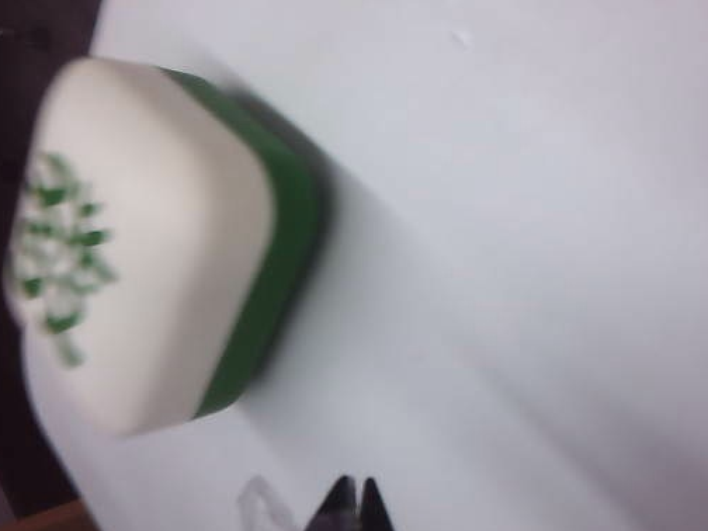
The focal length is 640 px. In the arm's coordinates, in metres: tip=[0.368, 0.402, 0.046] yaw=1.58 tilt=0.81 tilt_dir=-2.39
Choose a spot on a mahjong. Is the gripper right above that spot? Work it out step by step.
Mahjong: at (156, 246)
Where the gripper would land: (568, 395)
Error right in the picture ≈ -0.088 m
Error up in the picture ≈ 0.036 m
Picture right, in the arm's axes = (cos(yaw), sin(yaw)) = (cos(1.58), sin(1.58)) = (-0.009, 1.000)
Picture up, in the arm's axes = (-sin(yaw), cos(yaw)) = (-1.000, -0.009)
Move = error right · picture right + error up · picture up = -0.088 · (-0.009, 1.000) + 0.036 · (-1.000, -0.009) = (-0.035, -0.088) m
Goal = tip + move = (0.368, 0.402) + (-0.035, -0.088) = (0.333, 0.314) m
Distance to move = √((-0.035)² + (-0.088)²) = 0.095 m
Lined up (within 0.02 m)? 0.095 ≥ 0.02, so no
